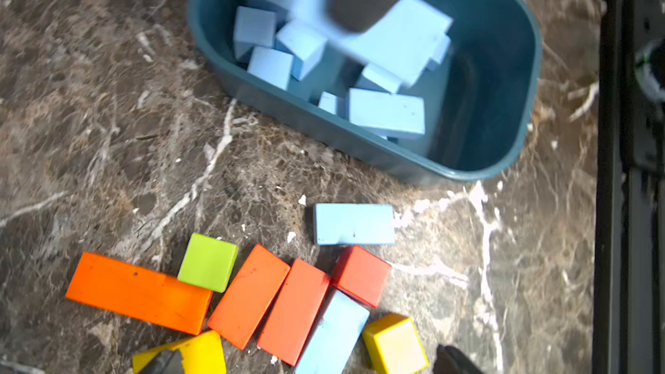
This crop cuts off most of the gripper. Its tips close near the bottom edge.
**Question:** Robot, is the blue building block located at (334, 335) under 85 mm from your finger tips?
A) No B) Yes
**Answer:** A) No

**Question:** How much space is there between your fingertips and the red-orange block located at (135, 291)?
A) 160 mm B) 78 mm C) 19 mm D) 38 mm
**Answer:** A) 160 mm

